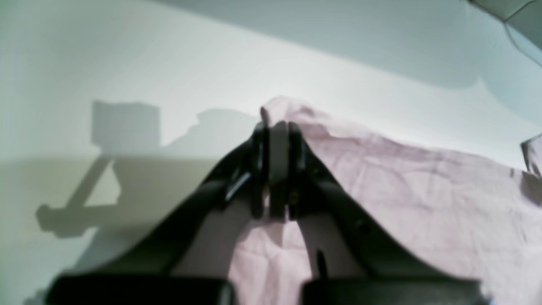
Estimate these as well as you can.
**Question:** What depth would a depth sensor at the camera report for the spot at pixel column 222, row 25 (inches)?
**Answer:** 9.5 inches

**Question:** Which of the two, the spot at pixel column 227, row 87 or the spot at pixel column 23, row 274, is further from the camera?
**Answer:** The spot at pixel column 227, row 87

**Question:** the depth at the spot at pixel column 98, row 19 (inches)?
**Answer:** 8.2 inches

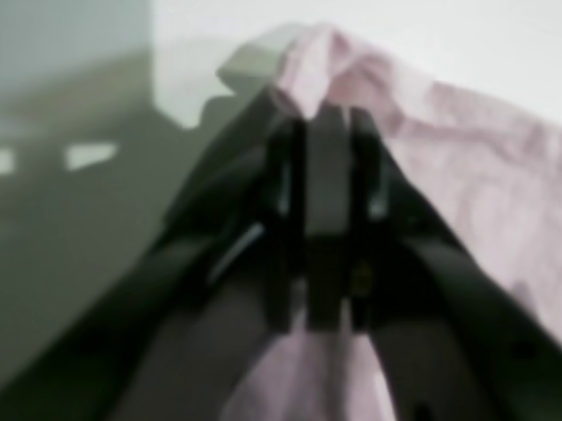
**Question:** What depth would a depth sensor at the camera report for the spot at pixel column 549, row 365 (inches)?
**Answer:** 2.3 inches

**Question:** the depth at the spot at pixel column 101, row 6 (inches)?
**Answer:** 5.0 inches

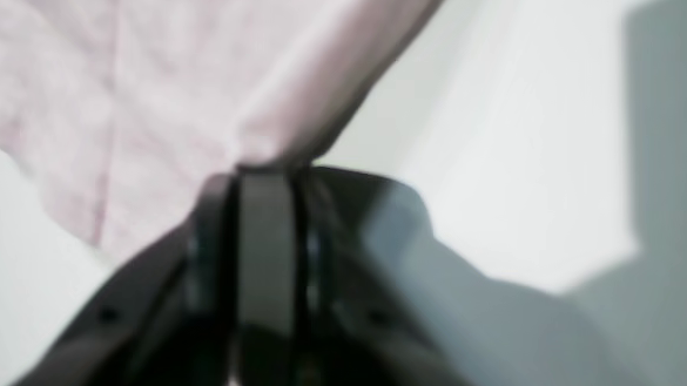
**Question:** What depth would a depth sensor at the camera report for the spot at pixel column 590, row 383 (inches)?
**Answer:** 4.1 inches

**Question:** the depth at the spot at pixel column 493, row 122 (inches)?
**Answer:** 4.3 inches

